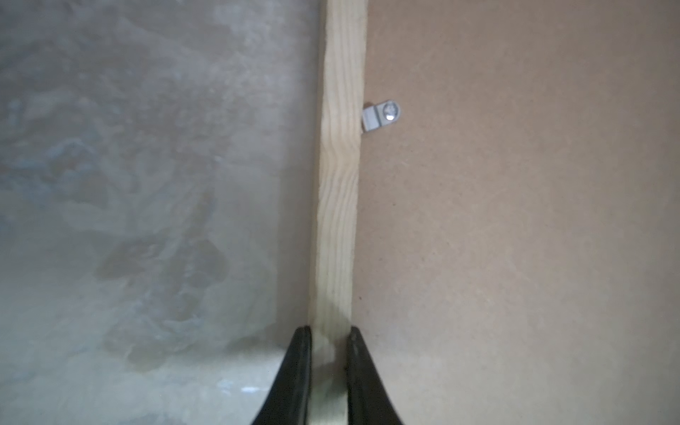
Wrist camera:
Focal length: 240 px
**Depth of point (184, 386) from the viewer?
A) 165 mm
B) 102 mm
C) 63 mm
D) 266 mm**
B

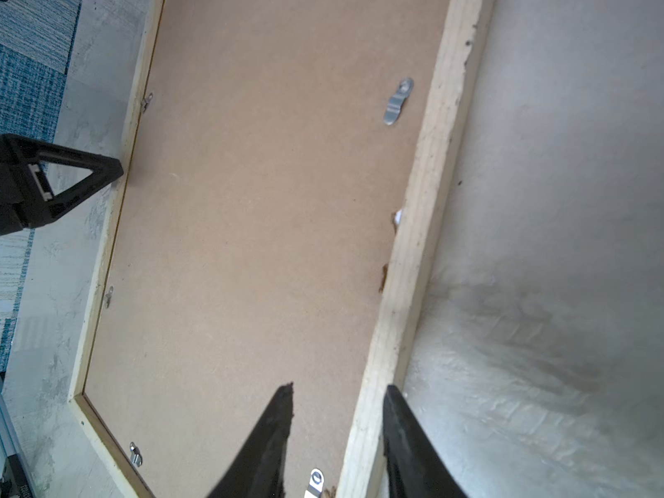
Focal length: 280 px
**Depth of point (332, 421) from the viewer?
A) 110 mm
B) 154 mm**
B

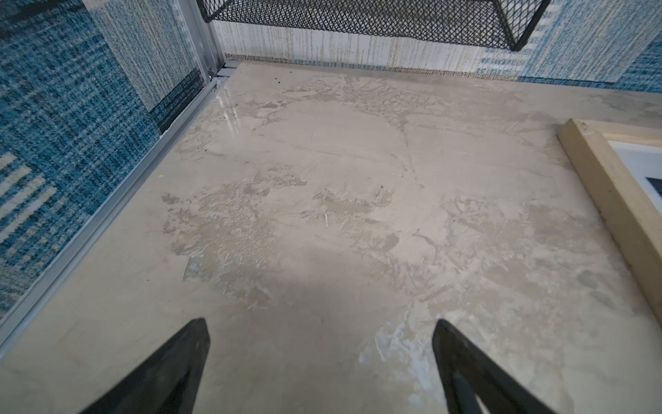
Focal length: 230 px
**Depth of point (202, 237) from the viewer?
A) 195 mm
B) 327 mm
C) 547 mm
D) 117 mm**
A

